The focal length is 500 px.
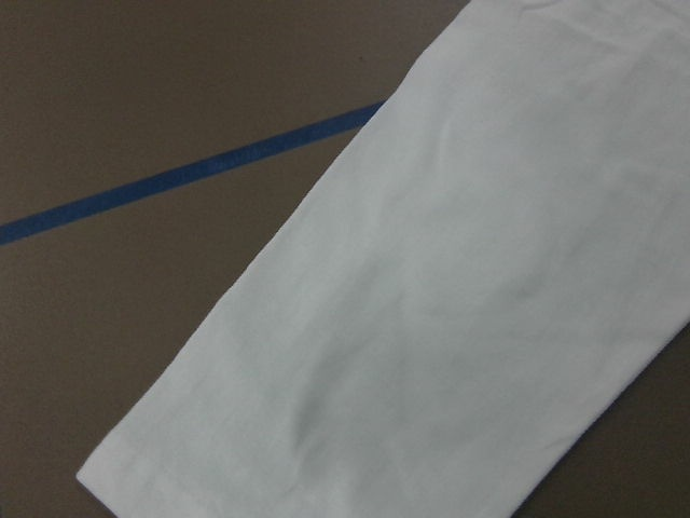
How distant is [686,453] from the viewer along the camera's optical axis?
0.606 ft

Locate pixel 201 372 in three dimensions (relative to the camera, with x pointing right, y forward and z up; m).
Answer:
(-0.057, 0.199, -0.044)

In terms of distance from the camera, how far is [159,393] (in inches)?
7.75

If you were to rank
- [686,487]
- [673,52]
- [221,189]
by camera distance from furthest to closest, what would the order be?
[673,52] > [221,189] > [686,487]

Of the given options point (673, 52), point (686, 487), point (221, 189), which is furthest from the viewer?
point (673, 52)

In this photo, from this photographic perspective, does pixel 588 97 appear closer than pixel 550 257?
No

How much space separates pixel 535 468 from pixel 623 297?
79mm

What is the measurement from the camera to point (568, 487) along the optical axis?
182 millimetres

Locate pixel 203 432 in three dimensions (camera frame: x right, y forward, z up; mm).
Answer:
(-54, 191, -65)

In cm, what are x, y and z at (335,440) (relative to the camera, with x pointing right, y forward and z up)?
(-0.4, 18.9, -6.7)

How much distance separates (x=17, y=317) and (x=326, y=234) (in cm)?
13.4

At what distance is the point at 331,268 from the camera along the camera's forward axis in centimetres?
21.3

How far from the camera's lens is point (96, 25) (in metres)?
0.265

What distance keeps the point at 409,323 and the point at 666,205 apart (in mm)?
127

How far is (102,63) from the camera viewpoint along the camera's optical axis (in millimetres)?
256

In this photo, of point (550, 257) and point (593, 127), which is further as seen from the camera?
point (593, 127)

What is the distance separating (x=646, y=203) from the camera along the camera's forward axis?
220 millimetres

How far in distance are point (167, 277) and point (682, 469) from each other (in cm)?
21.4

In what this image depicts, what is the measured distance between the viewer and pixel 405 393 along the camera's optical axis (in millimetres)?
194

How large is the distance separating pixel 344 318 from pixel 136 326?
86 millimetres

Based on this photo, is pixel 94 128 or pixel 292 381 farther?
pixel 94 128

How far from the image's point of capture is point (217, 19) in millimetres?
265

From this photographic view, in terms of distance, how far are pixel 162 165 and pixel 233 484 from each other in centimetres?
14.3
